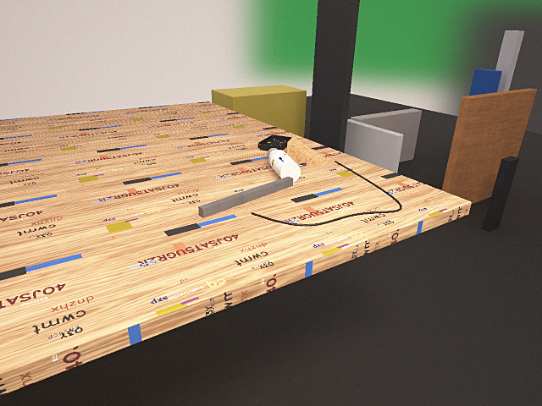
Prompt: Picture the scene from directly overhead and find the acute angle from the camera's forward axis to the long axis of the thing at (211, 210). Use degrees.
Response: 45°

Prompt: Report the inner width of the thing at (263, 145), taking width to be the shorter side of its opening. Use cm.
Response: 6 cm

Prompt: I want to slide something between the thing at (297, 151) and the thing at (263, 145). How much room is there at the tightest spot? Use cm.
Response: 4 cm

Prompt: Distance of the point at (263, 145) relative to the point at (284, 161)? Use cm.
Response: 22 cm

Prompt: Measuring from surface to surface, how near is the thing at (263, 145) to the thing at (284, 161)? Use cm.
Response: 8 cm

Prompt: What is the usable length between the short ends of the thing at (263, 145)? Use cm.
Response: 10 cm

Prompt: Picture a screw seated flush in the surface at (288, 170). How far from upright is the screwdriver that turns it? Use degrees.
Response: 89°

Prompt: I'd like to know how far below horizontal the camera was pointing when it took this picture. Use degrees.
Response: 25°

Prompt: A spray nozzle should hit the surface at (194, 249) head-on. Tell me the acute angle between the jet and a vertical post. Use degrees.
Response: 0°

